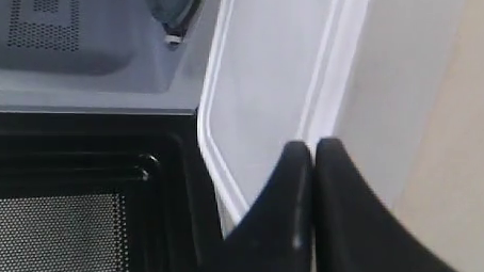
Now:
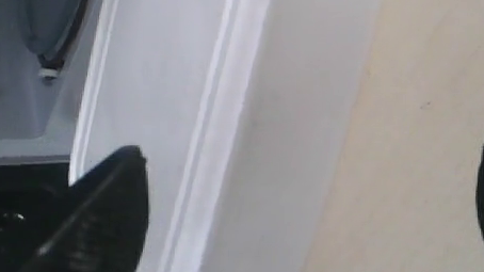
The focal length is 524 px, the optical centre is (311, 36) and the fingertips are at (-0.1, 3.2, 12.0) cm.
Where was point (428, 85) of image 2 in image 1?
out of view
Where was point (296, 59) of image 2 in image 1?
[395, 34]
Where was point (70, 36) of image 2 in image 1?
[193, 8]
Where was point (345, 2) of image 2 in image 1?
out of view
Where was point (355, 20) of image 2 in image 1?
[447, 0]
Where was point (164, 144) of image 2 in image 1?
[281, 104]
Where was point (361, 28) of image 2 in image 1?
[453, 7]
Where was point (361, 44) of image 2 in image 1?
[453, 21]
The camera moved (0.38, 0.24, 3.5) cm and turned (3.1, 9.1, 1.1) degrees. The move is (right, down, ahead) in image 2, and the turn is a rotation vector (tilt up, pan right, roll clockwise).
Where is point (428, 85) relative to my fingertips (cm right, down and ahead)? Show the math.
Same point in image 1: out of view, so can't triangulate
Depth ≈ 18.0 cm
Right of the camera = (x − centre x) × depth / focal length = (428 − 311) × 18.0 / 524 = 4.0 cm
Down from the camera = (y − centre y) × depth / focal length = (85 − 36) × 18.0 / 524 = 1.7 cm
Offset = (right, down, depth) − fingertips = (4.0, 1.7, 18.0) − (-0.1, 3.2, 12.0) = (4.1, -1.5, 6.0) cm
Would the fingertips close on that exact spot? no
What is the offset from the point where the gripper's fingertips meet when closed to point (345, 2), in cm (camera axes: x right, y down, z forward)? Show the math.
Same point in image 1: out of view, so can't triangulate
Depth ≈ 18.8 cm
Right of the camera = (x − centre x) × depth / focal length = (345 − 311) × 18.8 / 524 = 1.2 cm
Down from the camera = (y − centre y) × depth / focal length = (2 − 36) × 18.8 / 524 = -1.2 cm
Offset = (right, down, depth) − fingertips = (1.2, -1.2, 18.8) − (-0.1, 3.2, 12.0) = (1.3, -4.4, 6.8) cm
Would the fingertips close on that exact spot? no
